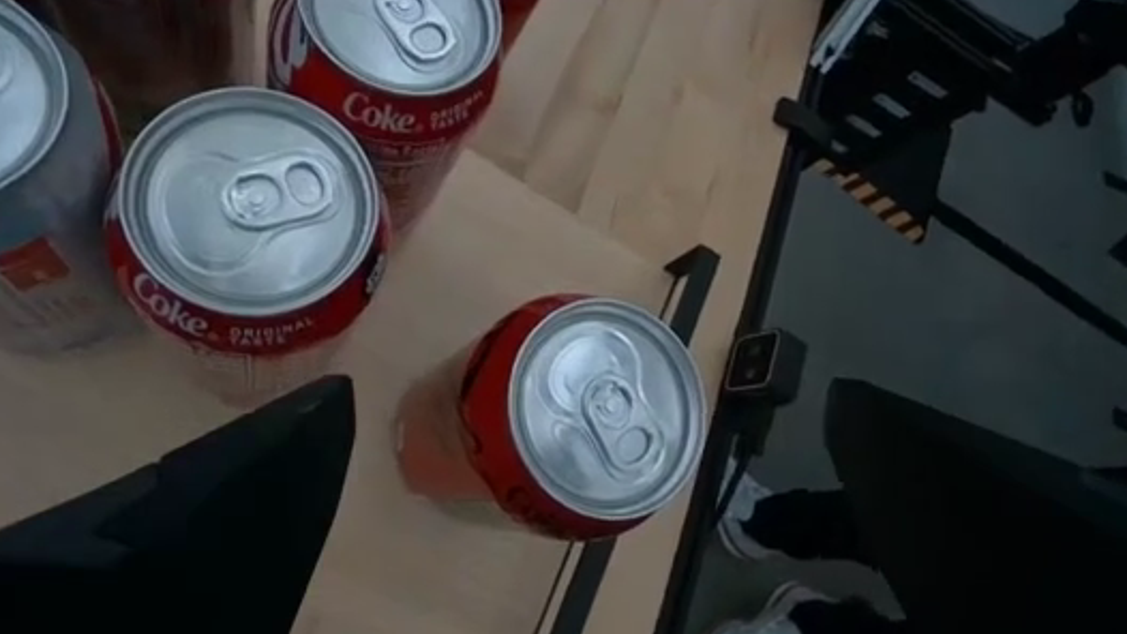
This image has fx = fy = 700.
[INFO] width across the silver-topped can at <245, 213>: 0.060 m
